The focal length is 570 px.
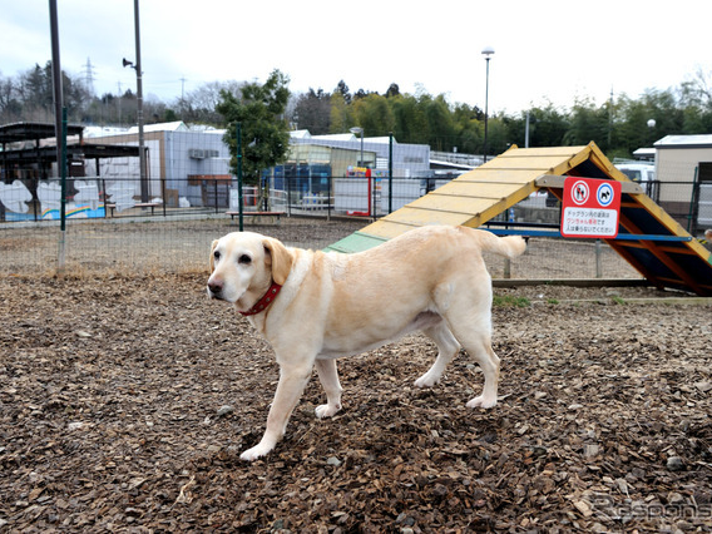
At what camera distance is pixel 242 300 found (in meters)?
3.17

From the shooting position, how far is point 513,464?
2891mm

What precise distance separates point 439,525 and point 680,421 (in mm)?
1691

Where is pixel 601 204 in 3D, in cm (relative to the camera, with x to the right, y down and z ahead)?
(299, -76, 706)

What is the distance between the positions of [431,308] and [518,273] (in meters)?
6.91

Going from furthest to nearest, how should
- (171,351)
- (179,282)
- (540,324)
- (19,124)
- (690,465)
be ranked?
(19,124) → (179,282) → (540,324) → (171,351) → (690,465)

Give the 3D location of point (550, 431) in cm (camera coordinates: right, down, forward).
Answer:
(110, 93, 325)

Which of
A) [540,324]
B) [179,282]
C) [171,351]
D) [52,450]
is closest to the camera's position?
[52,450]

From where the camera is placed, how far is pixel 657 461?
2.87 metres

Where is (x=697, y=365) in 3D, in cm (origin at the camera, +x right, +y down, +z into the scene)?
(258, 74, 437)

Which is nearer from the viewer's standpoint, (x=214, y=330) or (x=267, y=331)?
(x=267, y=331)

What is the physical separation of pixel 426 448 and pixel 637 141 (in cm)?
5267

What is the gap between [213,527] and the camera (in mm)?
2577

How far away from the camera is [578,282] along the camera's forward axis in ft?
28.7

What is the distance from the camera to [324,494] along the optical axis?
8.93 ft

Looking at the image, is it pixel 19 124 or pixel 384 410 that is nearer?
pixel 384 410

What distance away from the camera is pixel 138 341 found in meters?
5.43

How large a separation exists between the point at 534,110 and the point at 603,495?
62483 mm

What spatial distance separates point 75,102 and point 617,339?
71.4 meters

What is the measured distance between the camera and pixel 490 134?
62.4 metres

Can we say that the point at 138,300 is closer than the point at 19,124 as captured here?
Yes

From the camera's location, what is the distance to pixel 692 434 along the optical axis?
3.08 meters

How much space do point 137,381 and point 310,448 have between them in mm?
1848
